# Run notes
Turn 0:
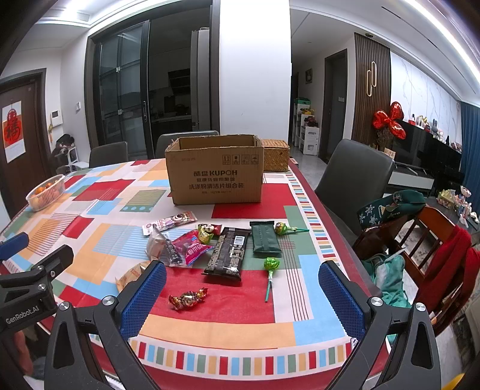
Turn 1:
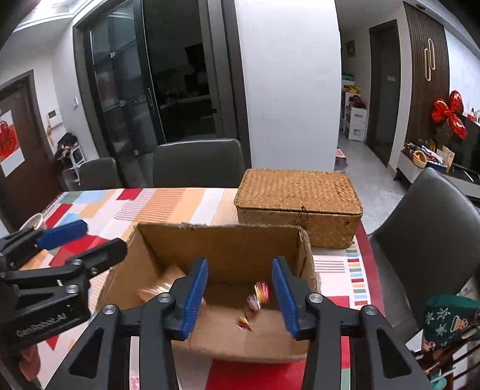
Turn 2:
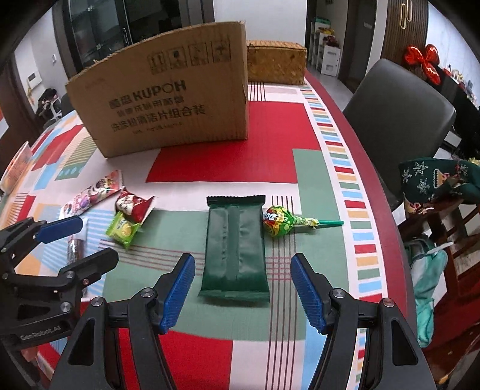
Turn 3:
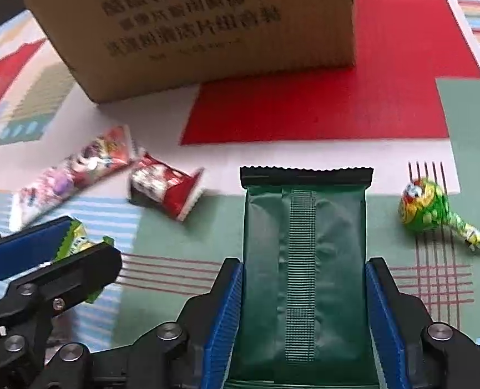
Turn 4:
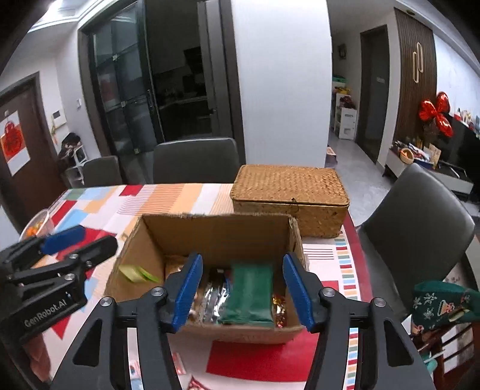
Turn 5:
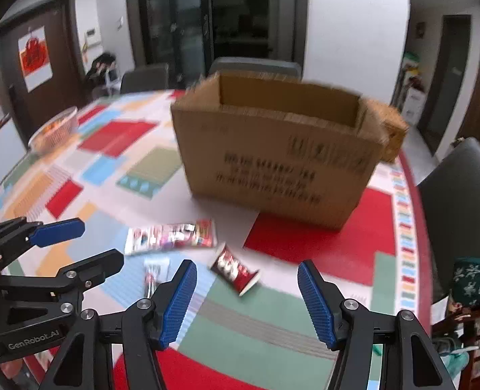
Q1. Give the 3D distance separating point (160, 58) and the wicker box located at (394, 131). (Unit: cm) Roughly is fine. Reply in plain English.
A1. Around 200 cm, point to point.

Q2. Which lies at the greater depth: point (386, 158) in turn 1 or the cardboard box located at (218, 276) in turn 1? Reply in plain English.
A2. Point (386, 158) in turn 1, by depth.

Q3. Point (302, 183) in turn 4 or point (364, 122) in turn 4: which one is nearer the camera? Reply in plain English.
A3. It's point (302, 183) in turn 4.

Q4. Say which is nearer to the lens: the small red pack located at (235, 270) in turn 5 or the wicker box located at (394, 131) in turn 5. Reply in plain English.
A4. Looks like the small red pack.

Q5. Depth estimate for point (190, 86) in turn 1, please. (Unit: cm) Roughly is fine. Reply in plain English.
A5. 162 cm, roughly.

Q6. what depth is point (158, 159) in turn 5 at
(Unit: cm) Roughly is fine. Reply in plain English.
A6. 39 cm, roughly.

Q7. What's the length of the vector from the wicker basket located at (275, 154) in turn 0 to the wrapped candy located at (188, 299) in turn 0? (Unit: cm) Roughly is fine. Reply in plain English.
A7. I'd say 56 cm.

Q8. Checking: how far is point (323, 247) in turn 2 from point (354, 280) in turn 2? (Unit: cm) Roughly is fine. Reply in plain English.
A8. roughly 4 cm

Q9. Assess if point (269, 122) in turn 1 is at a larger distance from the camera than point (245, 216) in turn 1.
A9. Yes.

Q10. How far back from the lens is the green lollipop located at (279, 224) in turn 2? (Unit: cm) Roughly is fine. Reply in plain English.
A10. 14 cm, roughly.

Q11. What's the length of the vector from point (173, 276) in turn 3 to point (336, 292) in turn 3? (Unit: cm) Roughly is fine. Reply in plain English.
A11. I get 10 cm.

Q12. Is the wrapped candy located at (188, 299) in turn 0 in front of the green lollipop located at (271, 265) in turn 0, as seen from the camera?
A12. Yes.

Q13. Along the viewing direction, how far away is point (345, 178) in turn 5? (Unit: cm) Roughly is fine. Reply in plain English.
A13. Point (345, 178) in turn 5 sits about 20 cm away.

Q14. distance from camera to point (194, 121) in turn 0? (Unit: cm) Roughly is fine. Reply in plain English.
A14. The depth is 169 cm.

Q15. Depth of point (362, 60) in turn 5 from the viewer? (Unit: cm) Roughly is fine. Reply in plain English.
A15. 89 cm.

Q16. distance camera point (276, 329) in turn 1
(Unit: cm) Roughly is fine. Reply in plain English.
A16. It's 23 cm away.

